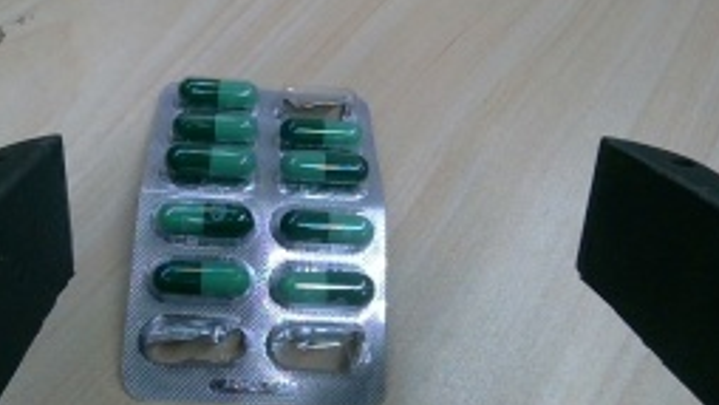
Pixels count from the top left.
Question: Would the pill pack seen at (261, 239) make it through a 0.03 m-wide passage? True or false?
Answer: False

